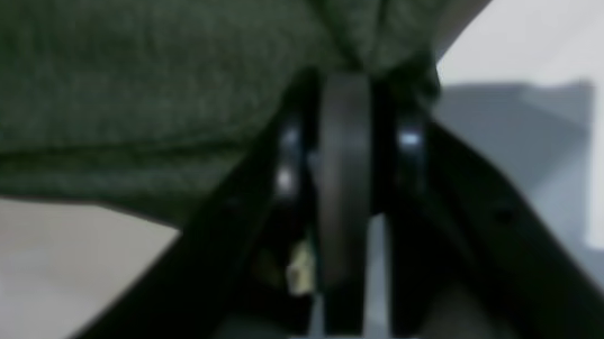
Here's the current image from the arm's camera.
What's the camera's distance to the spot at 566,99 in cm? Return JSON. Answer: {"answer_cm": 11.7}
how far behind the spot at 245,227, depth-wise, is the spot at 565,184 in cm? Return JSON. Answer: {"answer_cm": 4.1}
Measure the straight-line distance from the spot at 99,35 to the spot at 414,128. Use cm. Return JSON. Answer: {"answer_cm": 7.5}
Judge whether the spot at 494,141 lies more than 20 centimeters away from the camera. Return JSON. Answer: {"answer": false}
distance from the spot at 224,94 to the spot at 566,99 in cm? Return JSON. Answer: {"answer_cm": 6.9}
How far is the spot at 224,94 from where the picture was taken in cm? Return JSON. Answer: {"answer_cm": 13.1}
